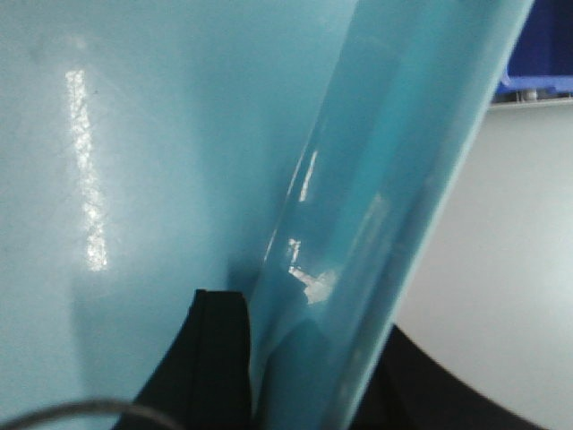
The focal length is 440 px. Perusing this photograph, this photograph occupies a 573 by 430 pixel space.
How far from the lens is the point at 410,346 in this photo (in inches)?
3.22

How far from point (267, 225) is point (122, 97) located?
0.190 feet

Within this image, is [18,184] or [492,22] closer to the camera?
[492,22]

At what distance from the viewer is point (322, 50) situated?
0.437ft

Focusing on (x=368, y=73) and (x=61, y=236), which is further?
(x=61, y=236)

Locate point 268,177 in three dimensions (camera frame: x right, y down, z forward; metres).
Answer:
(-0.006, -0.007, 0.139)

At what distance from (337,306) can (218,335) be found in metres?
0.025

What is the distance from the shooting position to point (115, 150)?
135mm

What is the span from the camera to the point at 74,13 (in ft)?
0.406

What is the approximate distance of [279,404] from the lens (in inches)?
3.60

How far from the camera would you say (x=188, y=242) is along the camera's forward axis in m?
0.142

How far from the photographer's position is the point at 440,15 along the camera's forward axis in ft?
0.271

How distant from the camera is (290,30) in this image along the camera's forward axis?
0.132 m

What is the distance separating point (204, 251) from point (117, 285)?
0.031 m

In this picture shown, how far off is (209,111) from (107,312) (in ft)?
0.244

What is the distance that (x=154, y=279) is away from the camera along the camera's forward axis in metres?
0.146

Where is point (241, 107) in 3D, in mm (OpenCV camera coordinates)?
(-14, -28, 135)

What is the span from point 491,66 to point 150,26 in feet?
0.313

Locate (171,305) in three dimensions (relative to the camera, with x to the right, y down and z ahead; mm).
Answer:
(-38, 35, 147)

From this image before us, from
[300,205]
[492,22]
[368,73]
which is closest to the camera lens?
[492,22]

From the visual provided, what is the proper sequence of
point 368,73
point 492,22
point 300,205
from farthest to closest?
point 300,205
point 368,73
point 492,22

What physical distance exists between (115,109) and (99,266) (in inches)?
1.99
